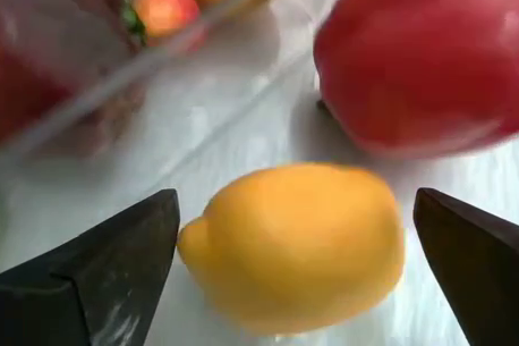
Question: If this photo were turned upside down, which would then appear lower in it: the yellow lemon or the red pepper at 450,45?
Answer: the red pepper

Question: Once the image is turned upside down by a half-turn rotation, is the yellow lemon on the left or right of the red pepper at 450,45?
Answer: right

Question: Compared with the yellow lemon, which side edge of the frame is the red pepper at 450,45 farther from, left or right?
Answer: left

